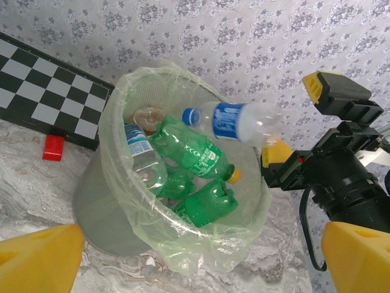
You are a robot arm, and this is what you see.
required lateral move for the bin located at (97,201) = left
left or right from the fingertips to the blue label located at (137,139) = left
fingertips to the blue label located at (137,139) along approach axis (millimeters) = 219
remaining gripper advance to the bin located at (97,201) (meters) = 0.216
